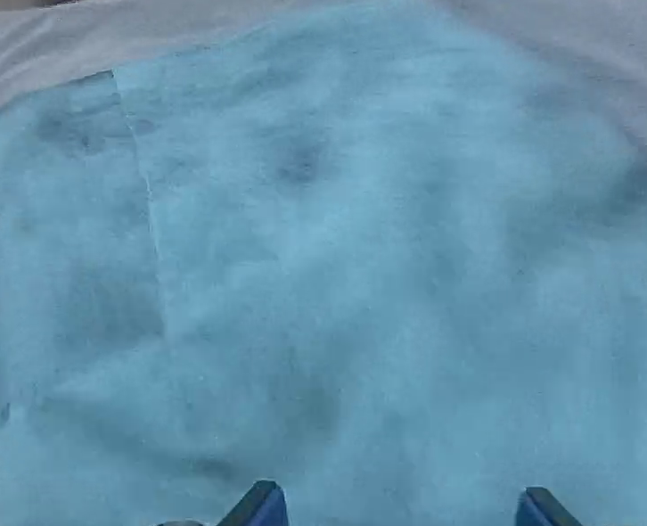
Prompt: Which one is less deep in the scene, the surface at (261, 328) or the surface at (184, 86)? Reply in plain English.
Response: That's the surface at (261, 328).

Prompt: From this vantage point, how far off is the surface at (215, 479)? Measure in centimeters. Reply in plain English.
Response: Roughly 14.4 cm from the viewpoint.

Prompt: is the surface at (96, 395) closer than 30 cm to the camera
True or false?
Response: true

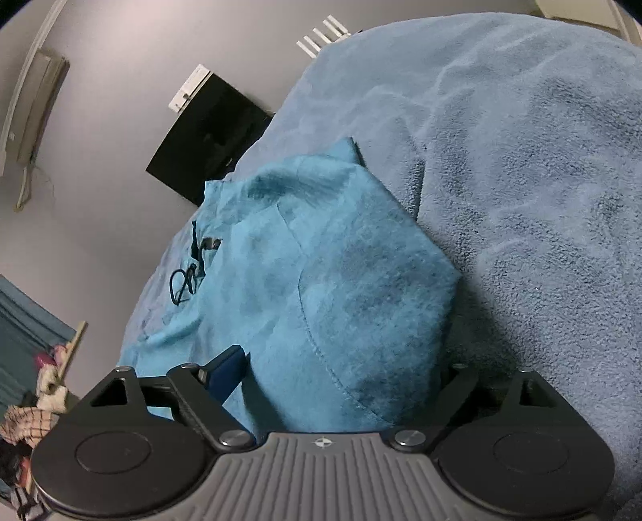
Prompt: Which one is less deep in the scene, the surface at (395, 393) or the surface at (253, 101)? Reply in plain English.
Response: That's the surface at (395, 393).

Prompt: From this vantage point, how far off is the surface at (203, 154)? Measure in centimeters. Reply in plain English.
Response: Roughly 165.7 cm from the viewpoint.

Prompt: is the surface at (102, 78) closer than 300 cm to the camera
True or false?
Response: true

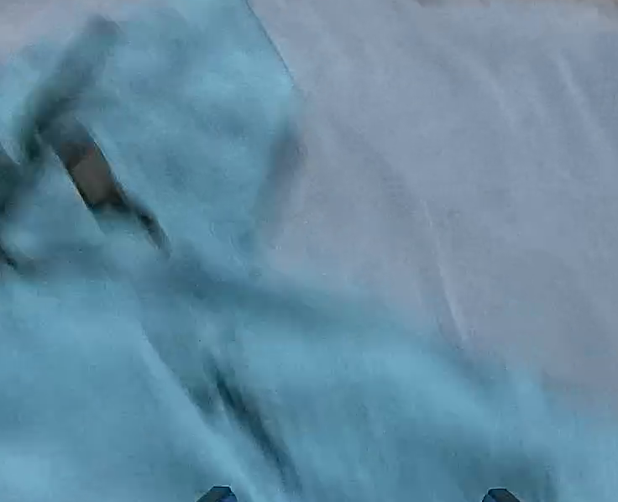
Prompt: Which one is less deep in the scene, the surface at (386, 2) or the surface at (484, 181)? Reply in plain English.
Response: That's the surface at (484, 181).

Prompt: From this vantage point, how far off is the surface at (381, 105)? Measure in centimeters. Reply in plain English.
Response: Roughly 44.0 cm from the viewpoint.

Prompt: is the surface at (5, 22) closer than 140 cm to the camera
True or false?
Response: true

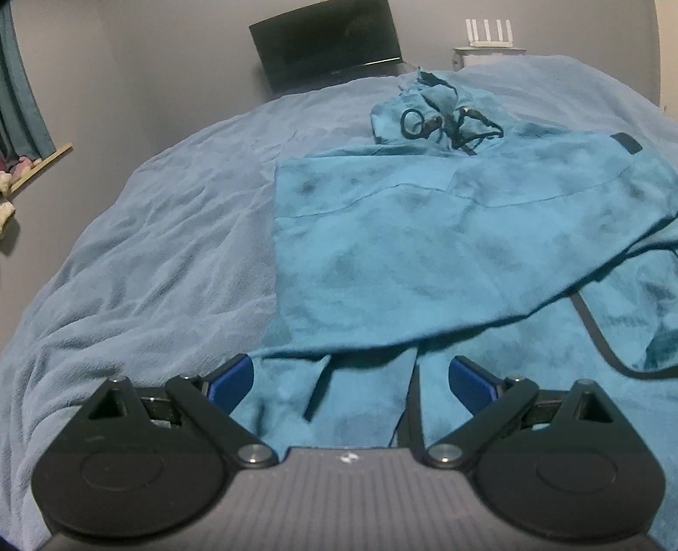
Prompt: Which one is less deep in the scene, the surface at (369, 352) or the surface at (168, 52)? Reply in plain English.
Response: That's the surface at (369, 352).

Prompt: From this vantage point, how far off is the surface at (308, 17)? Measure in centimeters. Reply in plain English.
Response: Roughly 134.6 cm from the viewpoint.

Prompt: is the surface at (328, 60) closer than 90 cm to the camera
True or false?
Response: false

